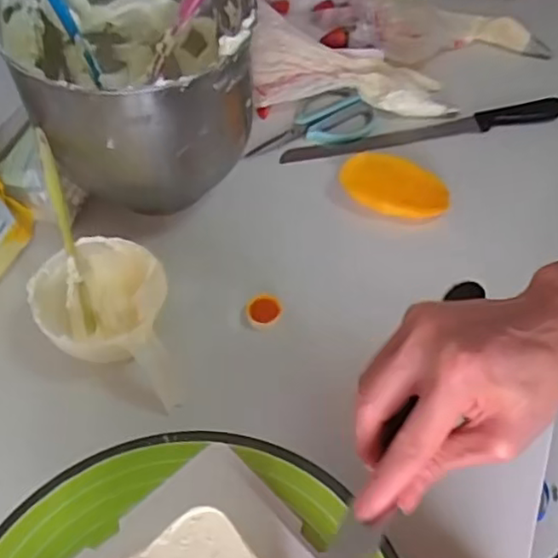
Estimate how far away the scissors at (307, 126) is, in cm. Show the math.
Edges: (248, 149), (370, 128)
Real size parallel to the image plane: about 15.4 cm
Size in pixels = sqrt((370 - 248)^2 + (149 - 128)^2) = 124 px
Focal length: about 650 px
Depth = focal length * real size / size in pixels = 650 * 15.4 / 124 = 80.7 cm
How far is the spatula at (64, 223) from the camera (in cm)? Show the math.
Edges: (37, 130), (87, 333)
Real size parallel to the image plane: about 19.0 cm
Size in pixels = sqrt((87 - 37)^2 + (333 - 130)^2) = 209 px
Depth = focal length * real size / size in pixels = 650 * 19.0 / 209 = 59.1 cm
